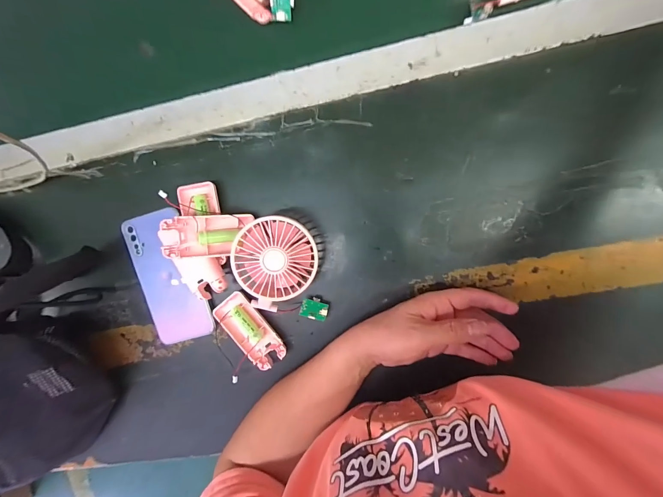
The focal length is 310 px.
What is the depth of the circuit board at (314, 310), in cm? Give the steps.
Edges: (300, 305), (328, 311)
Actual size across the line of sight ≈ 3.2 cm
Size in pixels = √((328 - 300)² + (311 - 305)²) = 29 px
Depth = focal length · actual size / size in pixels = 310 · 3.2 / 29 = 34.2 cm
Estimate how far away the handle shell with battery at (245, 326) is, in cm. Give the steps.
Edges: (229, 296), (281, 359)
Actual size across the line of sight ≈ 9.9 cm
Size in pixels = √((281 - 229)² + (359 - 296)²) = 82 px
Depth = focal length · actual size / size in pixels = 310 · 9.9 / 82 = 37.4 cm
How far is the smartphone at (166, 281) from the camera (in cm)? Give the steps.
Edges: (147, 213), (190, 339)
Actual size across the line of sight ≈ 16.2 cm
Size in pixels = √((190 - 147)² + (339 - 213)²) = 133 px
Depth = focal length · actual size / size in pixels = 310 · 16.2 / 133 = 37.8 cm
